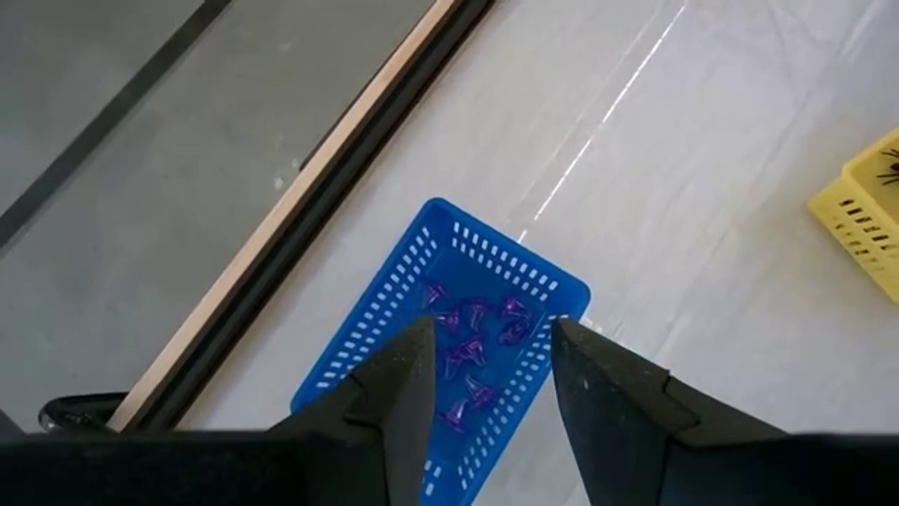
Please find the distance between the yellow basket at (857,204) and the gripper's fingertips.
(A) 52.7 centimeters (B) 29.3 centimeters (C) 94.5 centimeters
B

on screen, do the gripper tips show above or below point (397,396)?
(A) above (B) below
A

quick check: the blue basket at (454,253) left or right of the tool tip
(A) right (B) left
B

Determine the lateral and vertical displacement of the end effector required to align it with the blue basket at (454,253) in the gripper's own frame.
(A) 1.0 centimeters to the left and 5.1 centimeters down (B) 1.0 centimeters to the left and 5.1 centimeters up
A

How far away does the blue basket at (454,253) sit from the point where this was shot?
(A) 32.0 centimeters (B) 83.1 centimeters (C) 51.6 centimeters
A

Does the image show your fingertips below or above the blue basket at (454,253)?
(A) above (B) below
B

